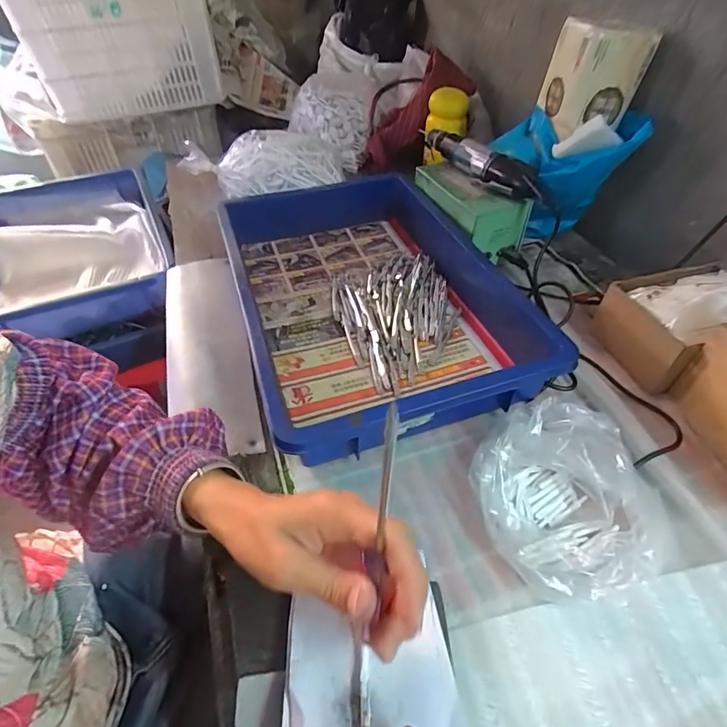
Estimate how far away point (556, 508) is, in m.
0.31
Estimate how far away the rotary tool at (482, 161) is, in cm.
59.9
